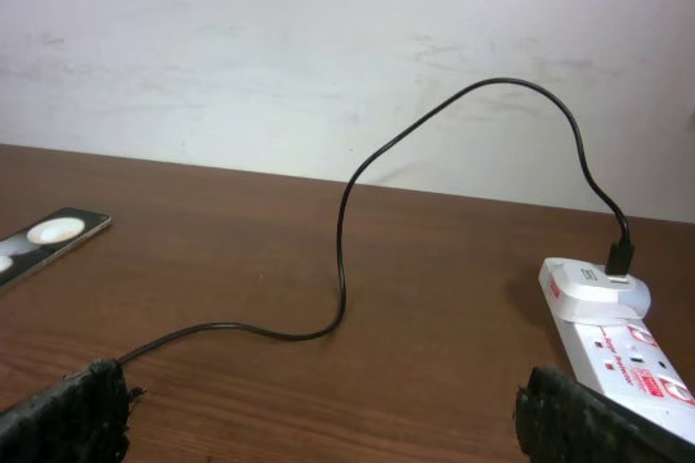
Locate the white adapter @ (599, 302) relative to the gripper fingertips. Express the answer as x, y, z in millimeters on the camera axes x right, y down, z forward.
211, 22, 228

